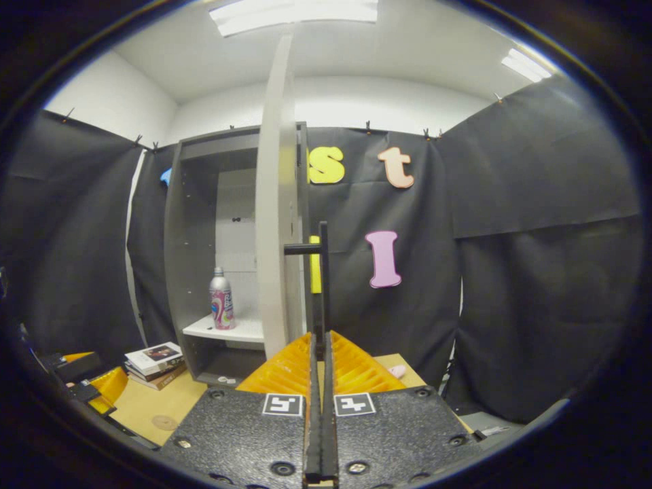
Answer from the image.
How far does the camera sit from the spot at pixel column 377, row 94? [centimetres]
139.0 cm

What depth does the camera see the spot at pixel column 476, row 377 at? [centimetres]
78.4 cm

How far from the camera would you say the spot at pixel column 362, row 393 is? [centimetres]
6.7 cm

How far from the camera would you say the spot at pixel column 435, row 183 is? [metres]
1.075 m

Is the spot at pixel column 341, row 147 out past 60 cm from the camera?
yes

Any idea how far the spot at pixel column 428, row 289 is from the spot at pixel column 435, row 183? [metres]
0.659 m

